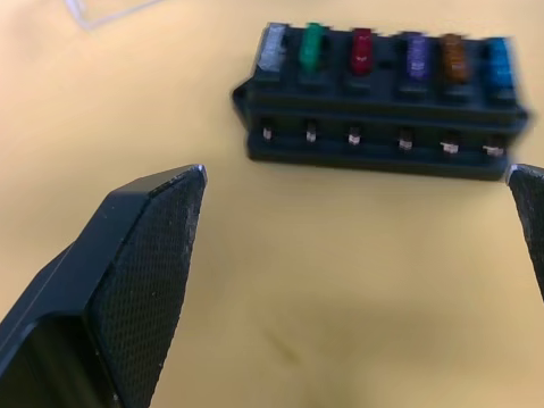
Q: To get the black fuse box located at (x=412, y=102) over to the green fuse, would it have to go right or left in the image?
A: Left
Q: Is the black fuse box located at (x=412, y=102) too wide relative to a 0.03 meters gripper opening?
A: Yes
